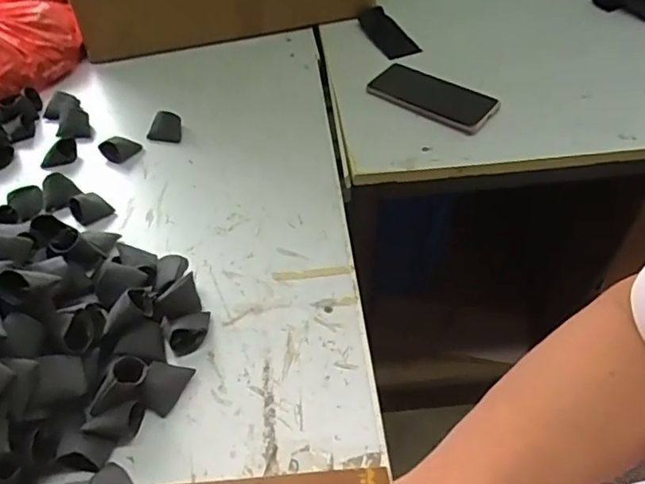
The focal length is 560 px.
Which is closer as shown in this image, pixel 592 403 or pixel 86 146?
pixel 592 403

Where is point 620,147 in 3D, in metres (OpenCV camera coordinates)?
(0.353, -0.112, 0.664)

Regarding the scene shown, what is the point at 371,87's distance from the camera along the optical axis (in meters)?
0.734

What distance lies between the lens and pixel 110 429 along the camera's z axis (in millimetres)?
429

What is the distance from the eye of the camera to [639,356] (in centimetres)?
29.3

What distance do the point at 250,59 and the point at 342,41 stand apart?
13.9 centimetres

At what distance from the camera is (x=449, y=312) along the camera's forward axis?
1.123 metres

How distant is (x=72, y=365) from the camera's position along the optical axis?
0.444m

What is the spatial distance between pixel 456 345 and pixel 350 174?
603mm

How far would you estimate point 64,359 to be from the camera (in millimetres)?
443

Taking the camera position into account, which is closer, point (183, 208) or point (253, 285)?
point (253, 285)

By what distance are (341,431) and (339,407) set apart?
21mm

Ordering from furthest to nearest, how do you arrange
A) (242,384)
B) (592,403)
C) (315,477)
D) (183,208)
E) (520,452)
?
(183,208) > (242,384) > (315,477) > (592,403) > (520,452)

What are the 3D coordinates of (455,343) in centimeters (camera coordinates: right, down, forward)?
(26.7, 20.4, 112.8)

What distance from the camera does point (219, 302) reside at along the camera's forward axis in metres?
0.541

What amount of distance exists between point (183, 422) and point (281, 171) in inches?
13.86

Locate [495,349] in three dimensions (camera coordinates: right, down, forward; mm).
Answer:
(345, 213, 1115)

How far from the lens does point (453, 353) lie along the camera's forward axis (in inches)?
44.51

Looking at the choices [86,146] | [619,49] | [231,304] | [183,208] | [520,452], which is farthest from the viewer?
[619,49]

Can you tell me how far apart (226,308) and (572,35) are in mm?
705

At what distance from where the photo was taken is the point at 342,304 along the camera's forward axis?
53.4 cm

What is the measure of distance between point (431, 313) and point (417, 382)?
0.146 metres
